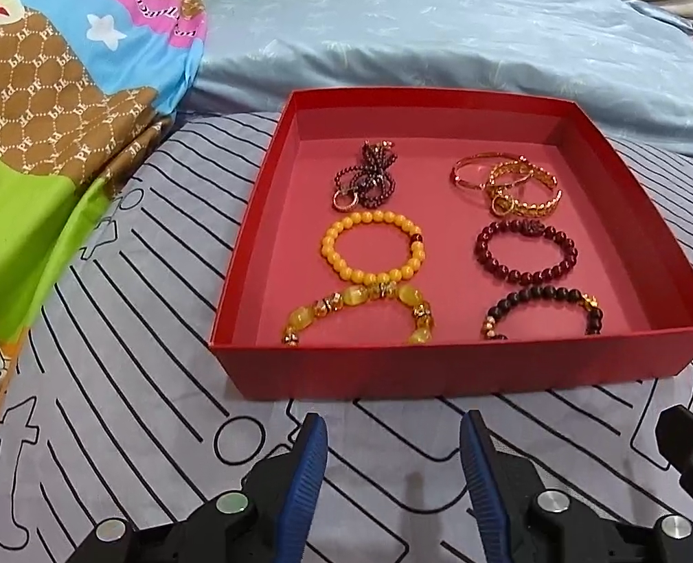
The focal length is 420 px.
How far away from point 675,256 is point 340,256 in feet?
0.651

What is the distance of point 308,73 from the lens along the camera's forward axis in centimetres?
43.7

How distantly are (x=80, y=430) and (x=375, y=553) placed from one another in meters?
0.168

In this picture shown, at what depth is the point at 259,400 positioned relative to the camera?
0.654 feet

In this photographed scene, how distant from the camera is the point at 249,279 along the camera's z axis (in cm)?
21.6

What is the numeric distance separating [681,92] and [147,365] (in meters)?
0.673

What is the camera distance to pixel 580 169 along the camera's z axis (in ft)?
0.970

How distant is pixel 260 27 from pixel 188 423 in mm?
510

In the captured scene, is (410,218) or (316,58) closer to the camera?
(410,218)

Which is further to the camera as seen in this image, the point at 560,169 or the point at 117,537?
the point at 560,169

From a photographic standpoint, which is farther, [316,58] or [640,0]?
[640,0]

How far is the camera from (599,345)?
0.155 m

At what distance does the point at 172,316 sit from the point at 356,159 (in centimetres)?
18.3

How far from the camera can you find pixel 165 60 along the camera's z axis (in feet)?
1.388

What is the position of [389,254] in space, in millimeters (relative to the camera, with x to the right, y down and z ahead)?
(26, -17, 255)

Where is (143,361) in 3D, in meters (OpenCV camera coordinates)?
(-0.116, 0.043, 0.217)

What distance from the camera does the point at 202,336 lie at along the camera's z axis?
22.6cm

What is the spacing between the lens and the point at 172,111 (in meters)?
0.436

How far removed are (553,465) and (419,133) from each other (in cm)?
27.6

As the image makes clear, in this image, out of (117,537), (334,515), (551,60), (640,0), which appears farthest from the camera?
(640,0)

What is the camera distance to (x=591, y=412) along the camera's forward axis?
178 millimetres

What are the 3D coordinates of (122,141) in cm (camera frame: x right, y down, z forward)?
(-22.1, -13.9, 35.8)

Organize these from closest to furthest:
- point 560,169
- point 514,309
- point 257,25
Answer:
point 514,309
point 560,169
point 257,25
